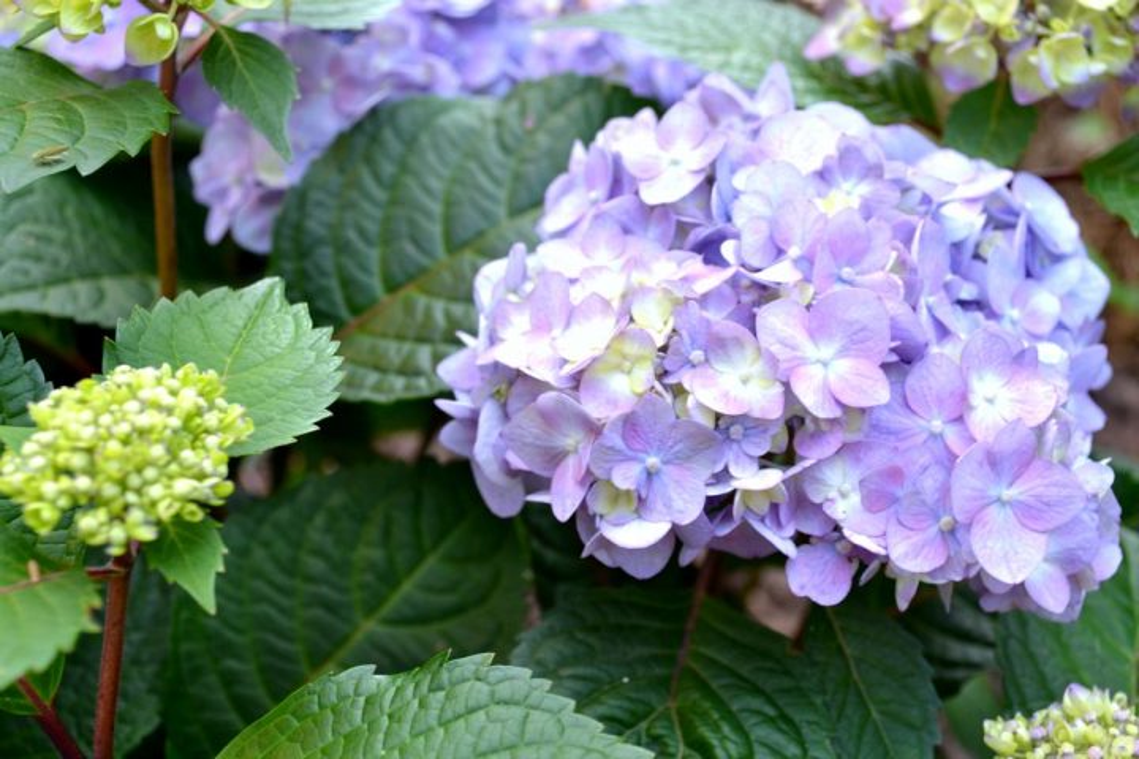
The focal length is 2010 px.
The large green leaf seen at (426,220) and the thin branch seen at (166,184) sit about 9.8 cm from each other.
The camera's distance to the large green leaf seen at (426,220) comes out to 57.5 cm.
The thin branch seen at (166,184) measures 0.6 cm across.
